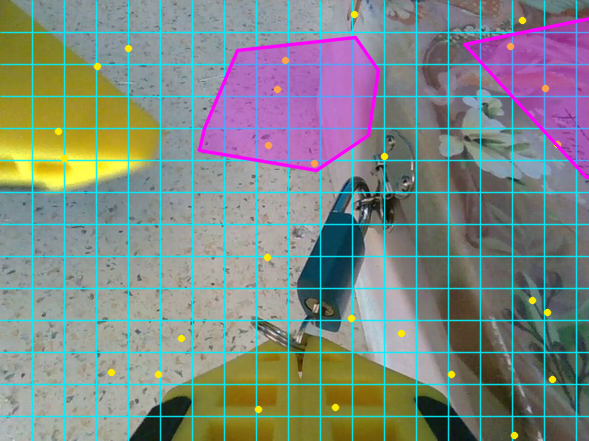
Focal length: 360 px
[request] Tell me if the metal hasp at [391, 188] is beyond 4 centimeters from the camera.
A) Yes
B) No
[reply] A) Yes
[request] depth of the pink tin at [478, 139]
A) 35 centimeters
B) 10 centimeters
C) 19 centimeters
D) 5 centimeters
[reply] B) 10 centimeters
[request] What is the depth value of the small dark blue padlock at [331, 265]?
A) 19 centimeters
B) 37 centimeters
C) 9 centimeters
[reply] C) 9 centimeters
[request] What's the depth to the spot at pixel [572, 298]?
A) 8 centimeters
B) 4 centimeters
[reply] A) 8 centimeters
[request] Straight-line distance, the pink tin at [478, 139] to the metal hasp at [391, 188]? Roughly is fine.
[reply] 3 centimeters.
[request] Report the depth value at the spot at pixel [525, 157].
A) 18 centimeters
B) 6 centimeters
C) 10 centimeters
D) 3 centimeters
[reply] C) 10 centimeters
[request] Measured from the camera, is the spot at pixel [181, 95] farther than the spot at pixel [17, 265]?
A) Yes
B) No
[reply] A) Yes
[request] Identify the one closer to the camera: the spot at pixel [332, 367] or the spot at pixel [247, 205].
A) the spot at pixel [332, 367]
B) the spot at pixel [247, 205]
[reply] A) the spot at pixel [332, 367]
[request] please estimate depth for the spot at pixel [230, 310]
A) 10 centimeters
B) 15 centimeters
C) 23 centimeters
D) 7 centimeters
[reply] B) 15 centimeters
